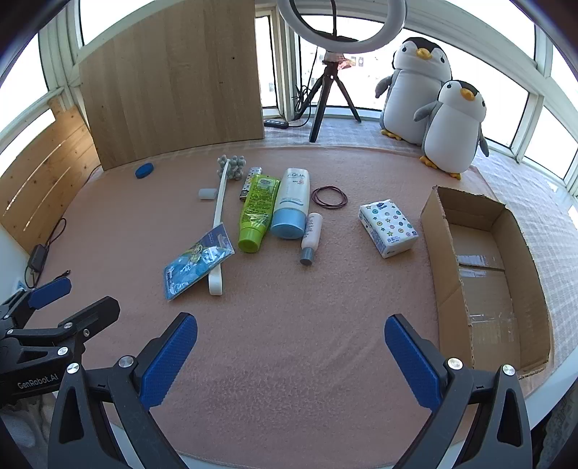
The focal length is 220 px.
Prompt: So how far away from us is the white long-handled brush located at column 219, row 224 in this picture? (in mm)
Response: 287 mm

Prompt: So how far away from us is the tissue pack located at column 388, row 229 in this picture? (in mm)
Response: 259 mm

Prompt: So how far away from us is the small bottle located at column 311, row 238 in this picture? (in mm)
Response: 271 mm

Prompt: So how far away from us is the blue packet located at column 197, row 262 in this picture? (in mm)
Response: 254 mm

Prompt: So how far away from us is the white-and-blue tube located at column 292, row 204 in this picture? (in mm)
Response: 291 mm

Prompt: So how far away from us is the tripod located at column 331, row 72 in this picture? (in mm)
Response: 368 mm

